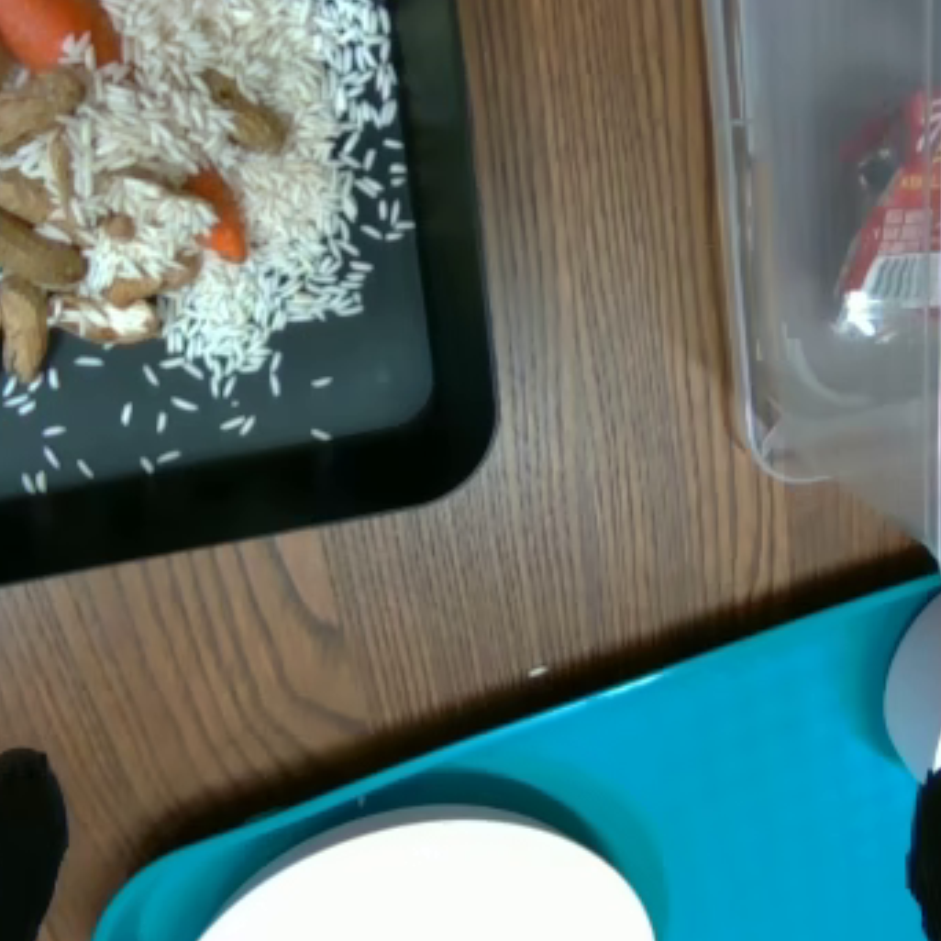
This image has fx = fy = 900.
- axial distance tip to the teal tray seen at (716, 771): 7.5 in
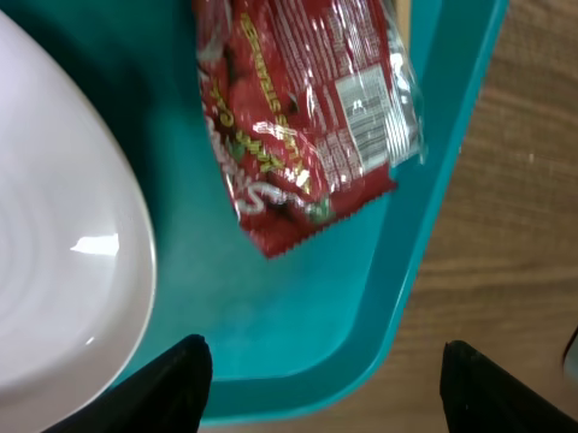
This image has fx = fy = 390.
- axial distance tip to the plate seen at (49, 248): 1.9 in
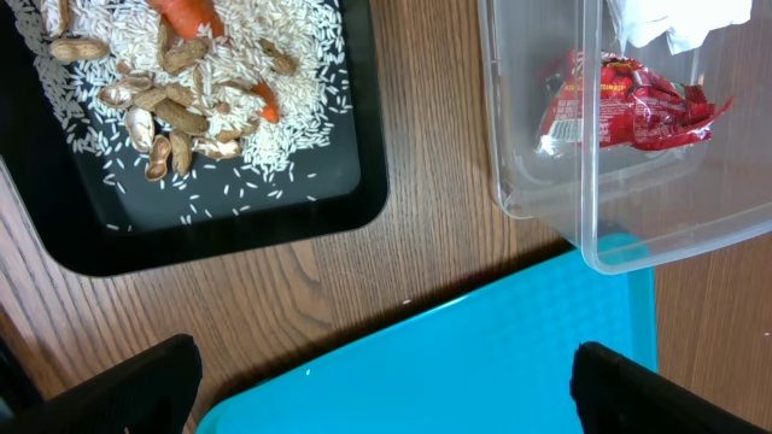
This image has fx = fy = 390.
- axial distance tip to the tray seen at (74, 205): 5.3 in
